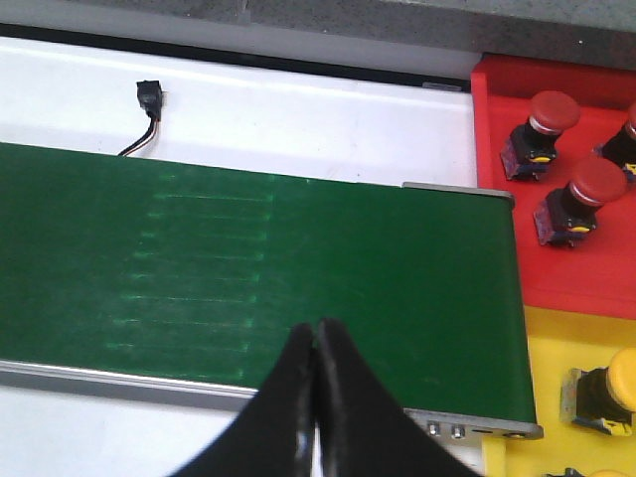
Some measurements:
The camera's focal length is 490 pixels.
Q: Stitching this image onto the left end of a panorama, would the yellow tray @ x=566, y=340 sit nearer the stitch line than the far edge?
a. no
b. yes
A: b
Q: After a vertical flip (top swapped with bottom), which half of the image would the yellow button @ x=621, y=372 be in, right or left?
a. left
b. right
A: b
